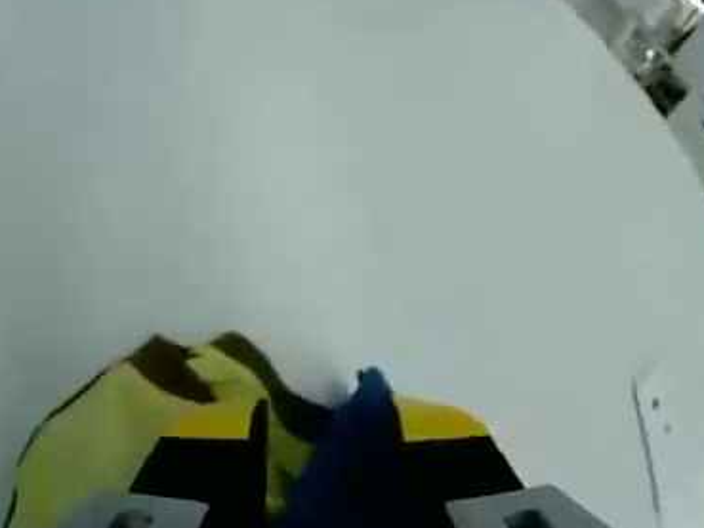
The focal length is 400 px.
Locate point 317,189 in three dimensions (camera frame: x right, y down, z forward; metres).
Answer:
(-0.020, -0.044, 0.236)

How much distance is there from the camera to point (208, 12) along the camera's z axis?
27.8 cm

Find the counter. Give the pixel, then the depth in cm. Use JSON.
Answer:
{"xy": [294, 109], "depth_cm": 25.9}

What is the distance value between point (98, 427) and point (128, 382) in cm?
2.2

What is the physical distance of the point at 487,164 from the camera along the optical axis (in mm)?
308

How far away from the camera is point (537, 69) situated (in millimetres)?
451

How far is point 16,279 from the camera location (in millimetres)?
149

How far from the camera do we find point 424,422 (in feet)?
0.303

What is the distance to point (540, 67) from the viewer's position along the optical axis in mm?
462

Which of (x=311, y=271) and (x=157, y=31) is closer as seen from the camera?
(x=311, y=271)

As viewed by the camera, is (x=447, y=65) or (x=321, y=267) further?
(x=447, y=65)

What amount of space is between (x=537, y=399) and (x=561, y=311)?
0.240 ft

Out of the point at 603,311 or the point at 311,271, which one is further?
the point at 603,311

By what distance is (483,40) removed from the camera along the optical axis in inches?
16.83

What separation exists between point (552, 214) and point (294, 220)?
22.3cm

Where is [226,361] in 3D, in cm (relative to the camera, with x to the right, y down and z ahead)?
(-5.1, 4.1, 15.8)

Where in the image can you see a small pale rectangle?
(661, 462)

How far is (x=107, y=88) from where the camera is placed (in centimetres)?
21.2

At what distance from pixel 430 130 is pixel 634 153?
0.392 m
